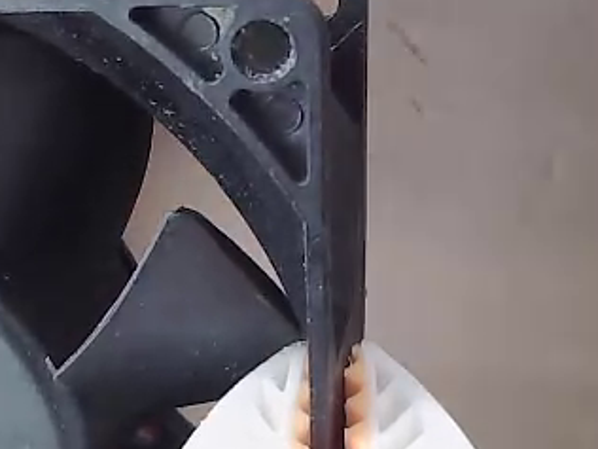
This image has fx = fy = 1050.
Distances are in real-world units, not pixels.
How far is the spot at pixel (555, 23) to the spot at pixel (284, 432)? Use a full sentence. The direct distance between the spot at pixel (555, 23) and the spot at pixel (284, 432) works out to 0.115 m.
Say how far the spot at pixel (460, 379) is from the spot at pixel (513, 343). Use a full sentence. The spot at pixel (460, 379) and the spot at pixel (513, 343) are 0.014 m apart.
If you stretched a string from the spot at pixel (451, 252) straight to the spot at pixel (385, 425), how long would it be? Use a full sentence. Going straight from the spot at pixel (451, 252) to the spot at pixel (385, 425) covers 0.094 m.
What distance is the spot at pixel (451, 252) from the camera at? Use a full sentence. Relative to the camera, the spot at pixel (451, 252) sits at a depth of 0.215 m.
Looking at this photo, what's the depth of the spot at pixel (513, 343)? Use a full sentence. In this image, the depth of the spot at pixel (513, 343) is roughly 0.216 m.
